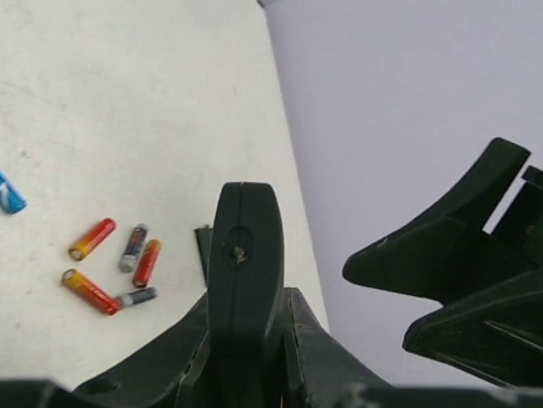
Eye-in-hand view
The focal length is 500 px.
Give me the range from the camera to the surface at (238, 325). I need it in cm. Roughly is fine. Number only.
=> 8
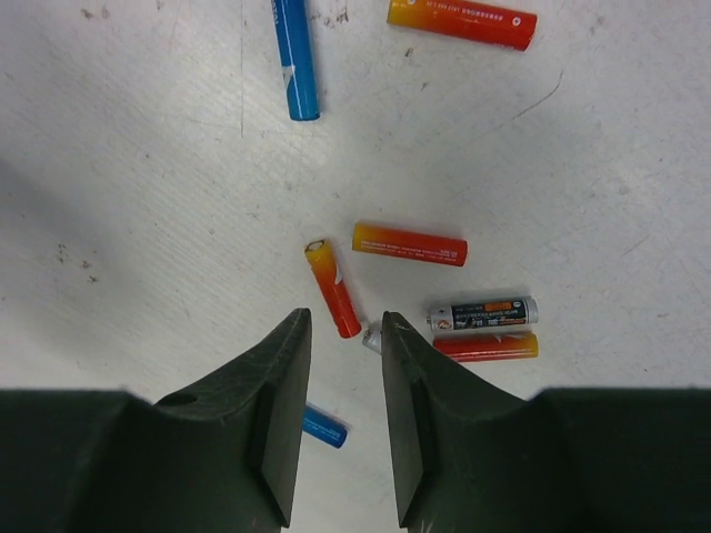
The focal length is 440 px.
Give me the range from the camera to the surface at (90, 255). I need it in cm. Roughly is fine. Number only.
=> 19
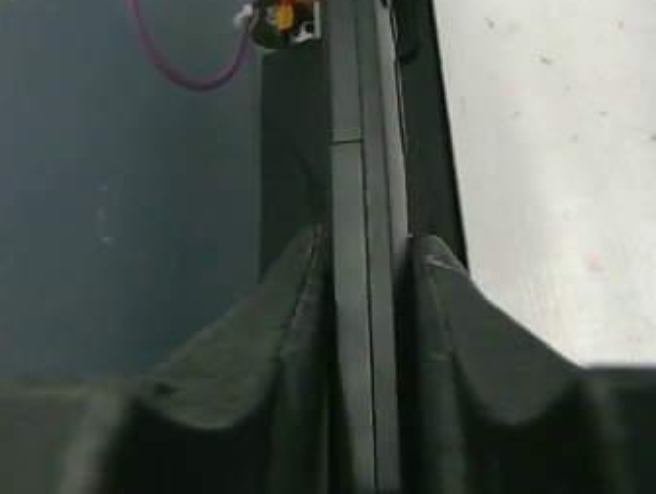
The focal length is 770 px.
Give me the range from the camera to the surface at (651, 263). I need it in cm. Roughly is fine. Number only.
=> 38
